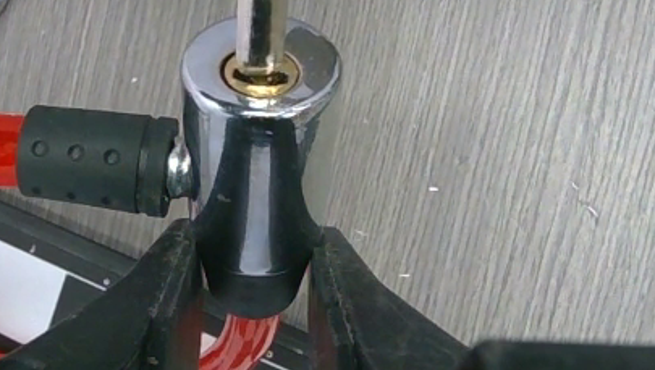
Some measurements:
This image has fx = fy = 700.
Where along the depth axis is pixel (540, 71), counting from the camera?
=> 26.3 centimeters, roughly.
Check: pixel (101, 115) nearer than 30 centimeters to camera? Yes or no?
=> yes
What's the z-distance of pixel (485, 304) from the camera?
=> 26.8 centimeters, roughly.
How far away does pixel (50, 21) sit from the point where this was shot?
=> Roughly 29.6 centimeters from the viewpoint.
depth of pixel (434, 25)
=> About 26.8 centimeters.
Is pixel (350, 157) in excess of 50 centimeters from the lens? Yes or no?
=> no
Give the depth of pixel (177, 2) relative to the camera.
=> The camera is 28.6 centimeters from pixel (177, 2).
